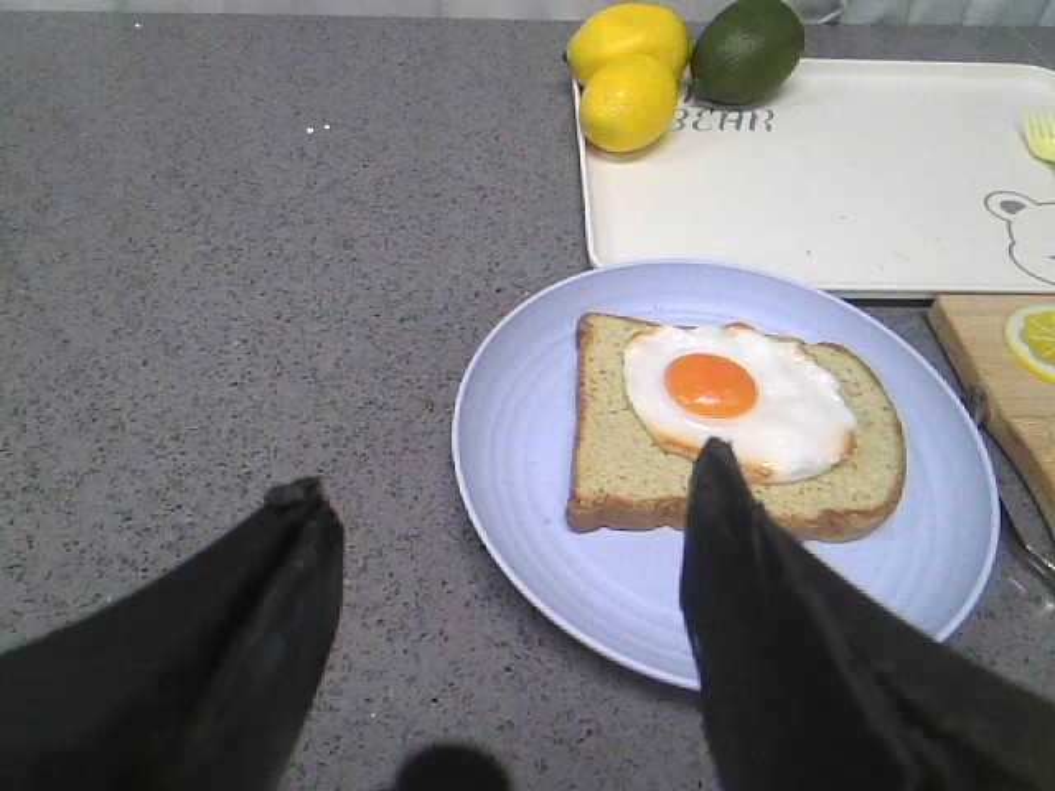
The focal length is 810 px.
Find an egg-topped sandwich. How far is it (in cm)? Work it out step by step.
Position in the image: (803, 412)
Endpoints: (577, 421), (901, 439)
Size in the image = sqrt((901 - 577)^2 + (439 - 421)^2) = 324 px
True size ≈ 14.1 cm
Depth = focal length * true size / size in the image = 810 * 14.1 / 324 = 35.2 cm
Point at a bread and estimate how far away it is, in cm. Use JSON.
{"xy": [628, 485], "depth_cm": 33.4}
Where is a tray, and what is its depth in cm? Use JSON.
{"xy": [884, 177], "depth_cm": 53.0}
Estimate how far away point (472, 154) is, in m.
0.545
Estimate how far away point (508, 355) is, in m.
0.387
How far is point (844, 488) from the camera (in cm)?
33.5
